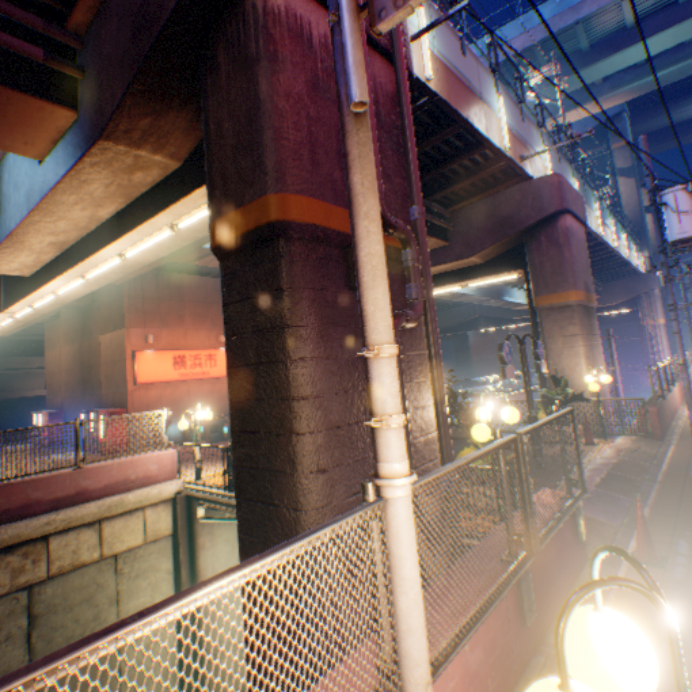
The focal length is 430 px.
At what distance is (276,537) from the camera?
16.2 ft

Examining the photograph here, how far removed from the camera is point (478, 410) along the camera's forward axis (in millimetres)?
7267

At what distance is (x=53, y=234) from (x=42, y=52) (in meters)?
4.83

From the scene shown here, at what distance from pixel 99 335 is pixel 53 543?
14218 mm

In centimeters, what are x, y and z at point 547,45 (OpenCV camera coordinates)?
(1431, -2151, 3113)

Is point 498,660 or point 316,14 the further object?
point 316,14

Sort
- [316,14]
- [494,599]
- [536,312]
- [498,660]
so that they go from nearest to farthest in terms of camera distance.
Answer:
[494,599]
[498,660]
[316,14]
[536,312]

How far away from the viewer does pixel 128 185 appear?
7.99m

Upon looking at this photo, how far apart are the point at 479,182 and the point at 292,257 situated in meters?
13.8

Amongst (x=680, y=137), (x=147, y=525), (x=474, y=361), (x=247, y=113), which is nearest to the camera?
(x=247, y=113)

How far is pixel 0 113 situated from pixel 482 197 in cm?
1522

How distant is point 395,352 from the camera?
110 inches

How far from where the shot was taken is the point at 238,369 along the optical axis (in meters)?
5.33

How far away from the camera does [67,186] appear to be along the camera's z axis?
25.4 feet

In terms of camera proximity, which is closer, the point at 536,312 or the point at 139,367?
the point at 536,312

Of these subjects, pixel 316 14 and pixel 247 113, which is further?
pixel 316 14

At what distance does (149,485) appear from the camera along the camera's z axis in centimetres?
1241

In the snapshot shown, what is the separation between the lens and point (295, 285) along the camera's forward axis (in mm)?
4839

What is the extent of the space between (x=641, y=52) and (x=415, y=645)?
4100cm

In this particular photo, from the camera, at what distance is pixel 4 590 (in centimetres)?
941

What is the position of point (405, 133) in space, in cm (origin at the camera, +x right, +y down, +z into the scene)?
(90, -328, 662)

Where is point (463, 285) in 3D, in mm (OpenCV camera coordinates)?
(5223, -2759, 19894)

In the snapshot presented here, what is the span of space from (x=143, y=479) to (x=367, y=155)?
12.3 m
